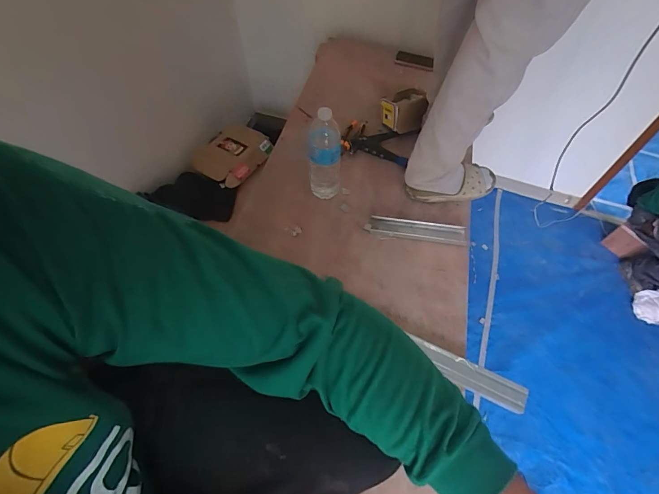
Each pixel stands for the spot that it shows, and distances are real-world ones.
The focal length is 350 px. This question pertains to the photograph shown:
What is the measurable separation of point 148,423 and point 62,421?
18.7cm

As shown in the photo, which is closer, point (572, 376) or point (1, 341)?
point (1, 341)

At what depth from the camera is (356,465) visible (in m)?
0.321

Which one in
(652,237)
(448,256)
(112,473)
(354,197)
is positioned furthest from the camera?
(652,237)

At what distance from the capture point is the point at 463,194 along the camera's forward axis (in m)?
0.912

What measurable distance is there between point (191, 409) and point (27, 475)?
0.549 feet

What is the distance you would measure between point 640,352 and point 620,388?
7.64 inches

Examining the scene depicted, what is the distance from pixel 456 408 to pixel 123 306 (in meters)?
0.249

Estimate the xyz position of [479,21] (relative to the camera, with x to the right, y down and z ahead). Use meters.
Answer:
(0.258, -0.386, 0.577)

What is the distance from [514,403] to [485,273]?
1.015m

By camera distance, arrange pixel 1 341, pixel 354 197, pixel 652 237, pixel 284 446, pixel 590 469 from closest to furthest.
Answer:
pixel 1 341, pixel 284 446, pixel 354 197, pixel 590 469, pixel 652 237

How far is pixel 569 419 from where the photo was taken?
51.18 inches

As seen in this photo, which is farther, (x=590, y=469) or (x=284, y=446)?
(x=590, y=469)

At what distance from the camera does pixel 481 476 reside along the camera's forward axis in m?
0.249

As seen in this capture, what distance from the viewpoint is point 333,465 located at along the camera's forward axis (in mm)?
321

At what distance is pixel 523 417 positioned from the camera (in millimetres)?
1309

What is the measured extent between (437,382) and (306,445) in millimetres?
140

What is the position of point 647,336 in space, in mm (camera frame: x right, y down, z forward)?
(1366, 384, 1424)

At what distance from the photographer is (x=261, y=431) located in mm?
339

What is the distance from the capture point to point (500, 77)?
0.640 m

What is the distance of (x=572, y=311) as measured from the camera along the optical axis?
4.925ft

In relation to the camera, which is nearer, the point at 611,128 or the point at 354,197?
the point at 354,197

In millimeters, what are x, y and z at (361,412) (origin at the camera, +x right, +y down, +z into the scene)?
(27, 136, 290)
